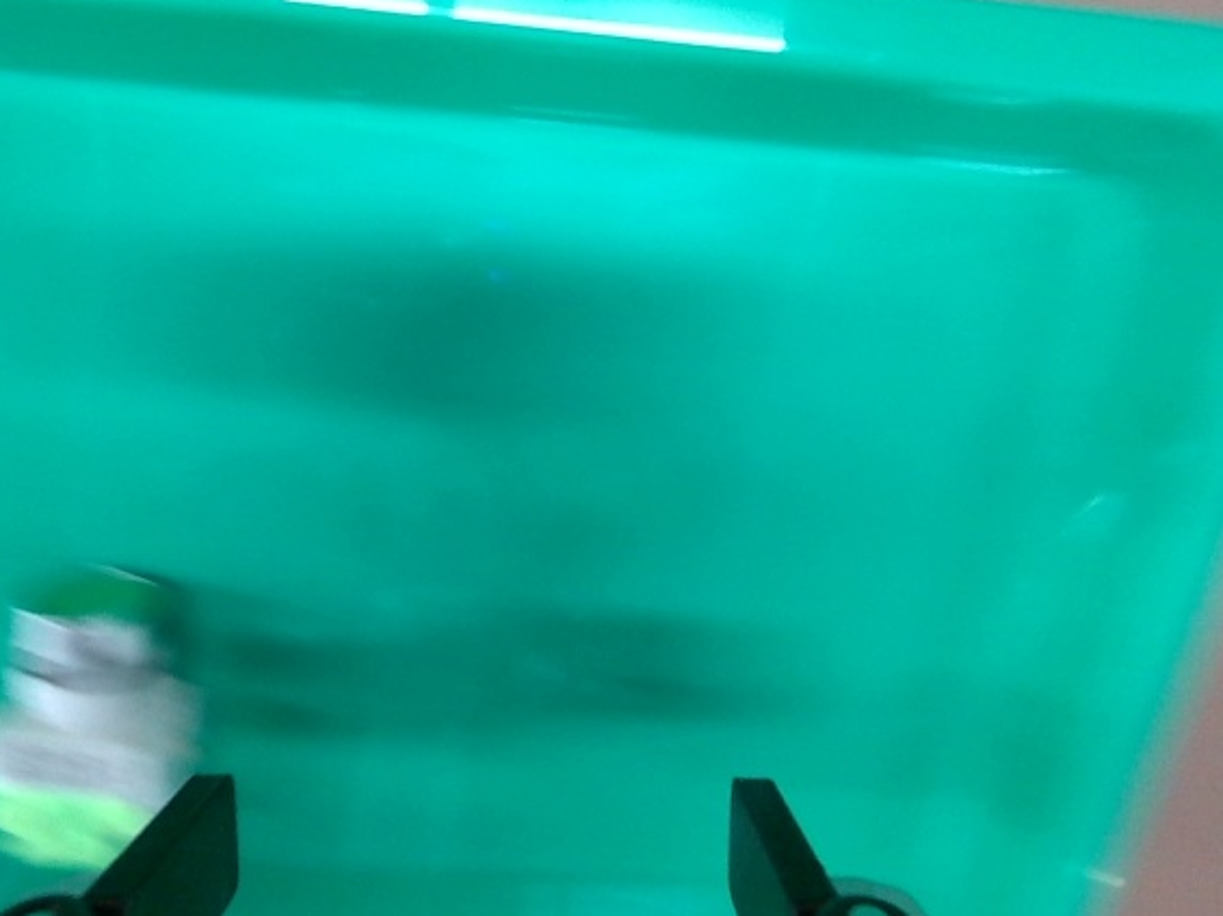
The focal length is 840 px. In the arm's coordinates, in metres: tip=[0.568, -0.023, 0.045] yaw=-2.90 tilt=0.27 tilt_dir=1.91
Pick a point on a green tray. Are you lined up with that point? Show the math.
Green tray: at (635, 384)
Where the gripper would land: (492, 649)
Error right in the image: about 0.036 m
Error up in the image: about 0.067 m
Image right, in the arm's axes = (cos(yaw), sin(yaw)) = (cos(-2.90), sin(-2.90)) = (-0.971, -0.239)
Image up, in the arm's axes = (-sin(yaw), cos(yaw)) = (0.239, -0.971)
Move = error right * image right + error up * image up = 0.036 * (-0.971, -0.239) + 0.067 * (0.239, -0.971) = (-0.019, -0.074) m
New position = tip + move = (0.568, -0.023) + (-0.019, -0.074) = (0.549, -0.097) m
Length of the move = sqrt((-0.019)^2 + (-0.074)^2) = 0.076 m
Lined up (within 0.02 m)? 0.076 >= 0.02, so no
